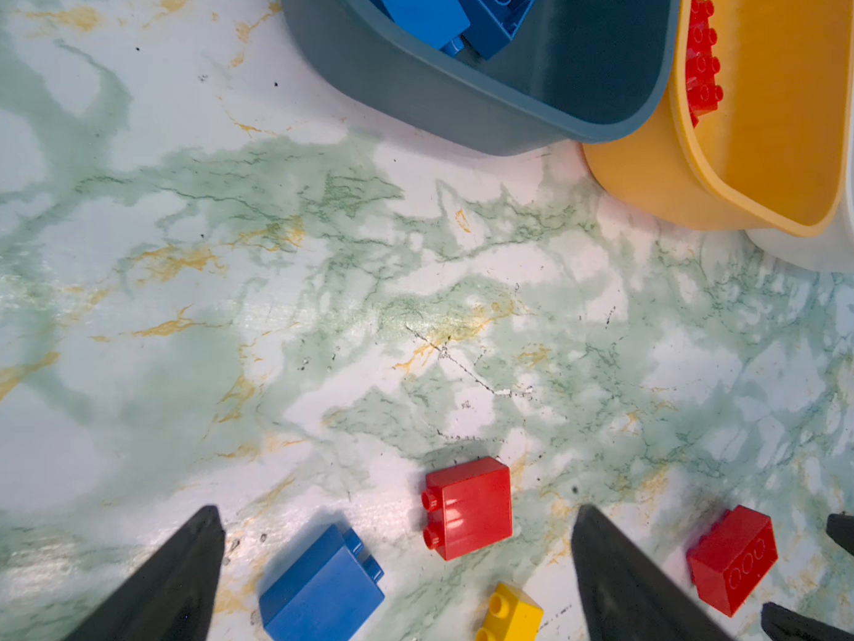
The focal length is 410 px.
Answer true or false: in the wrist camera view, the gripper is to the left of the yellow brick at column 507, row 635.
true

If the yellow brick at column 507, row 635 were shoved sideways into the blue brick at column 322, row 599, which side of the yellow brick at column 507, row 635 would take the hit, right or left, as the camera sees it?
left

